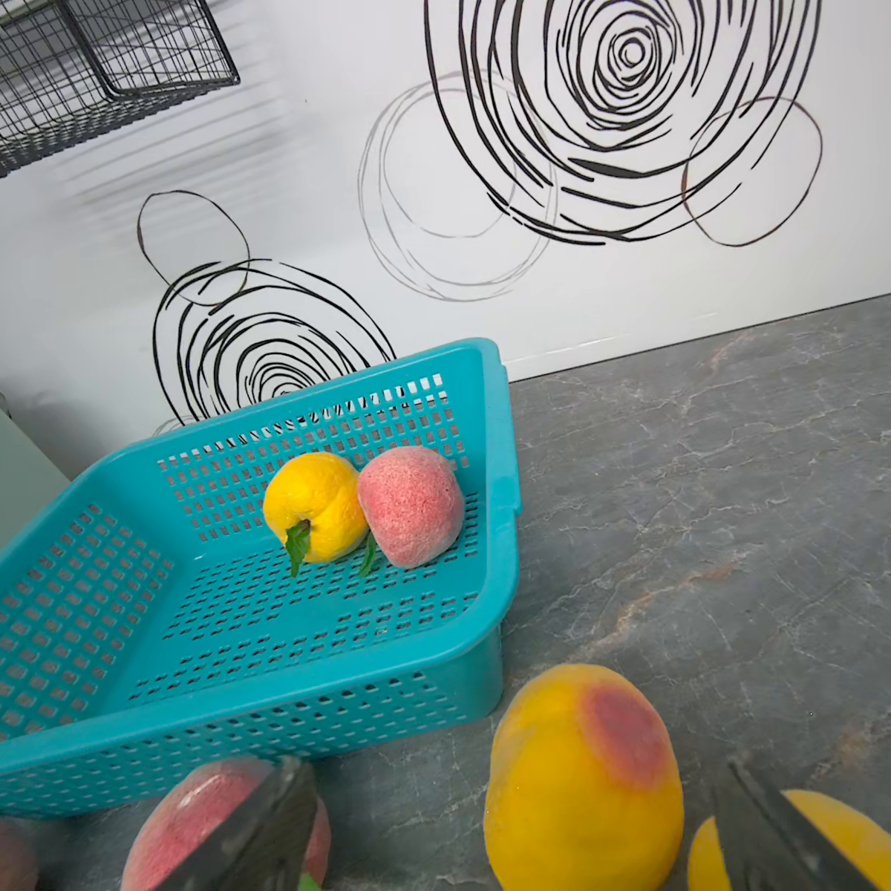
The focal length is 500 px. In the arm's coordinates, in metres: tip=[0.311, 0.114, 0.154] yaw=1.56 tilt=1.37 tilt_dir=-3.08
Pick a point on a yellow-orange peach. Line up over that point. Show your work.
Yellow-orange peach: at (581, 778)
Where the gripper would land: (621, 873)
Gap right in the image: about -0.007 m
Gap up in the image: about 0.021 m
Image right, in the arm's axes = (cos(yaw), sin(yaw)) = (cos(1.56), sin(1.56)) = (0.011, 1.000)
Image up, in the arm's axes = (-sin(yaw), cos(yaw)) = (-1.000, 0.011)
Move = gap right * image right + gap up * image up = -0.007 * (0.011, 1.000) + 0.021 * (-1.000, 0.011) = (-0.021, -0.007) m
Goal = tip + move = (0.311, 0.114) + (-0.021, -0.007) = (0.290, 0.107) m
Distance to move = sqrt((-0.021)^2 + (-0.007)^2) = 0.022 m
Already lined up (within 0.02 m)? 0.022 >= 0.02, so no
